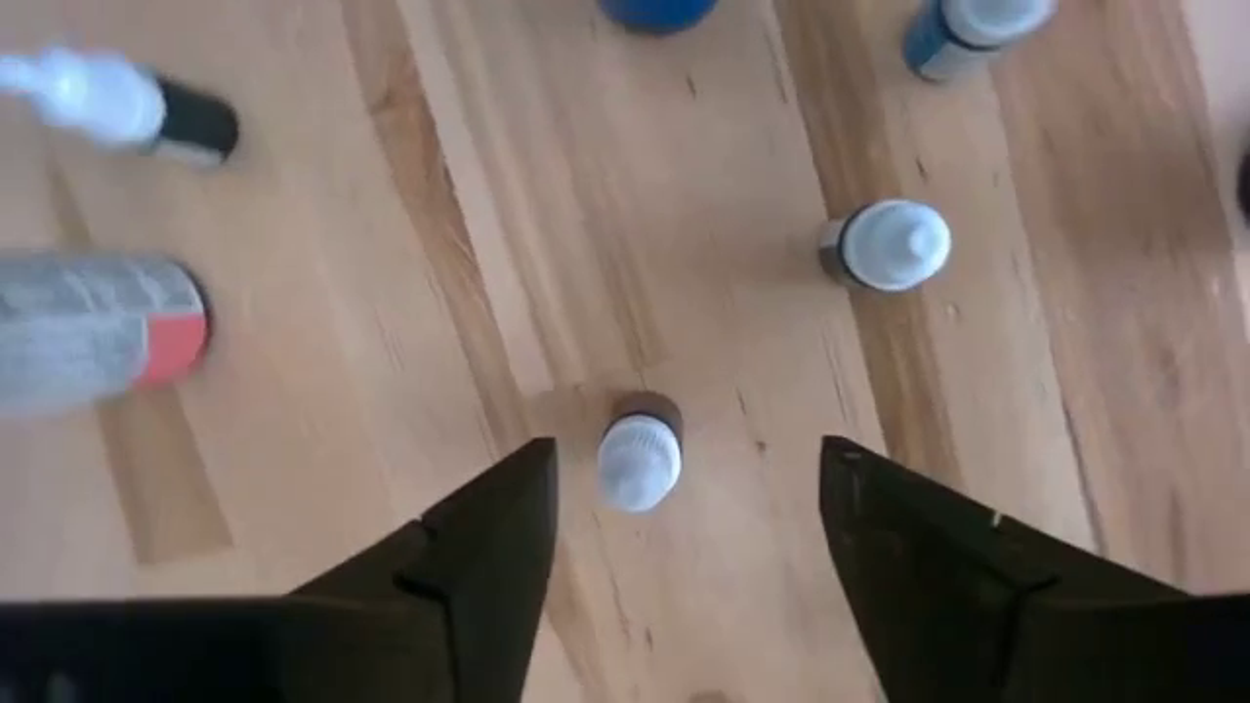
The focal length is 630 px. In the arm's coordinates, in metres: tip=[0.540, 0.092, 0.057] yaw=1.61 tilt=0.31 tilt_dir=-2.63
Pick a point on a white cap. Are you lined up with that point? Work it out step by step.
White cap: at (639, 459)
Spot straight below the gripper: (707, 406)
Error right in the picture ≈ -0.012 m
Error up in the picture ≈ -0.006 m
Picture right, in the arm's axes = (cos(yaw), sin(yaw)) = (cos(1.61), sin(1.61)) = (-0.039, 0.999)
Picture up, in the arm's axes = (-sin(yaw), cos(yaw)) = (-0.999, -0.039)
Move = error right * picture right + error up * picture up = -0.012 * (-0.039, 0.999) + (-0.006) * (-0.999, -0.039) = (0.006, -0.012) m
Target = tip + move = (0.540, 0.092) + (0.006, -0.012) = (0.546, 0.080) m
Length of the move = sqrt(0.006^2 + (-0.012)^2) = 0.013 m
Lined up (within 0.02 m)? 0.013 < 0.02, so yes
